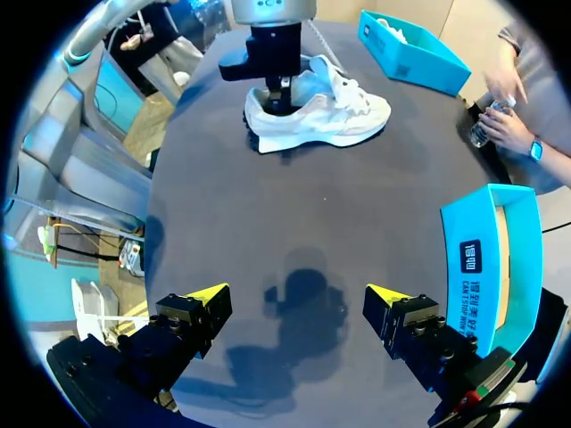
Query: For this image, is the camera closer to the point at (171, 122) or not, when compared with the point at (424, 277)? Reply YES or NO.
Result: NO
